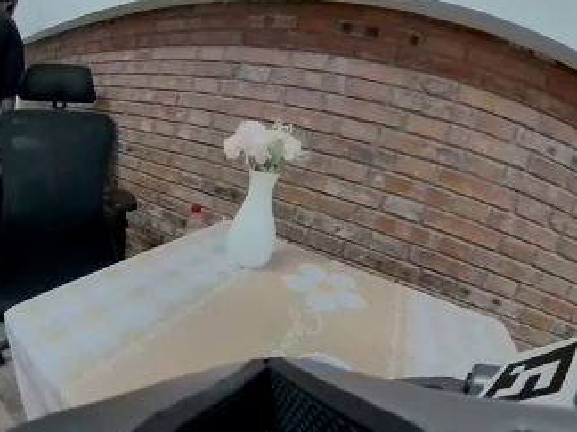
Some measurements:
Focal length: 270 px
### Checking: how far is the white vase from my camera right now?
53.9 cm

